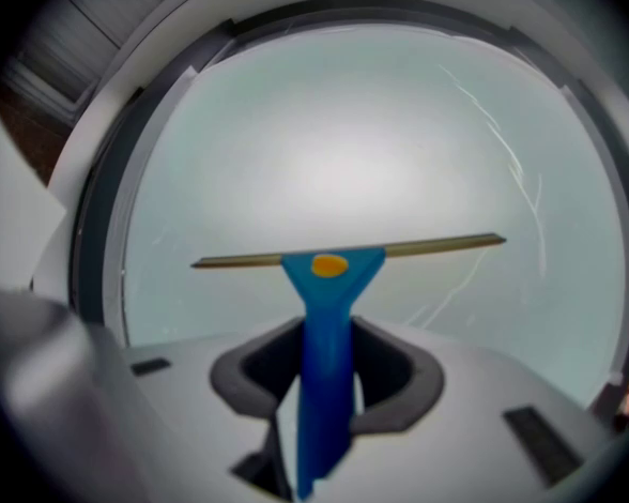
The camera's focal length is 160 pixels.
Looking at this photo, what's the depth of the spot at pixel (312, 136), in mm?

The spot at pixel (312, 136) sits about 204 millimetres away.

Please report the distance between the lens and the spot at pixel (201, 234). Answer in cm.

Its depth is about 24.1 centimetres.

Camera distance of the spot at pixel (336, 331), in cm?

Estimated at 9.4 centimetres.

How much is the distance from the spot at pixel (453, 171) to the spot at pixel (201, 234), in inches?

I'd say 16.0 inches.

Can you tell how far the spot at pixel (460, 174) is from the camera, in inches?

That's 6.6 inches.

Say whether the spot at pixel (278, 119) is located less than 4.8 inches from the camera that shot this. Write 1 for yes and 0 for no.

0

